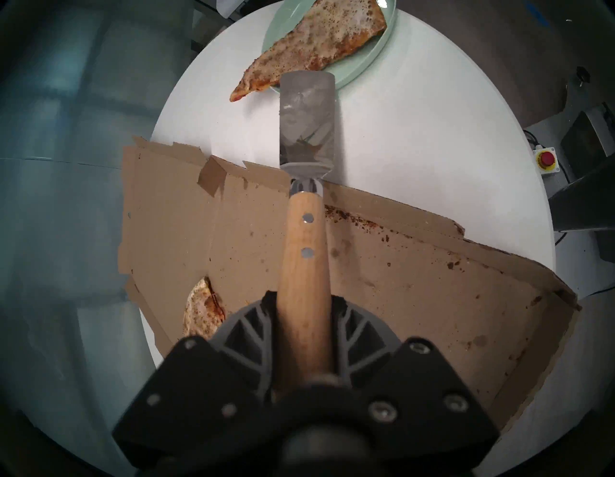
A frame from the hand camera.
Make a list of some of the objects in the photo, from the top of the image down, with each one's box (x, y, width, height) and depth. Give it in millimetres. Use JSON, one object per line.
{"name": "light green plate", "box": [262, 0, 134, 89], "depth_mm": 266}
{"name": "pizza slice", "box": [230, 0, 157, 102], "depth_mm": 223}
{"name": "open cardboard pizza box", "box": [118, 138, 460, 291], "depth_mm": 154}
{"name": "pizza slice", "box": [183, 277, 42, 63], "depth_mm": 376}

